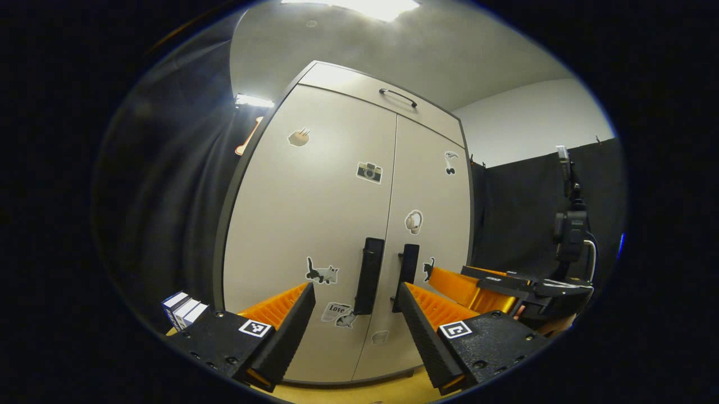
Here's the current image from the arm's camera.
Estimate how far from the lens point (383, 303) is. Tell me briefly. Close to 0.275 metres.
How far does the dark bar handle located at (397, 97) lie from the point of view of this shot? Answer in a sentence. It's about 0.393 metres away.
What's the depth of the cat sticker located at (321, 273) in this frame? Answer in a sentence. The depth is 0.252 metres.
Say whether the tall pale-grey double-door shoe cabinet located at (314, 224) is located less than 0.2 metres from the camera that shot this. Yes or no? no
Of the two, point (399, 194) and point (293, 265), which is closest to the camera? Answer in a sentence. Point (293, 265) is nearer.
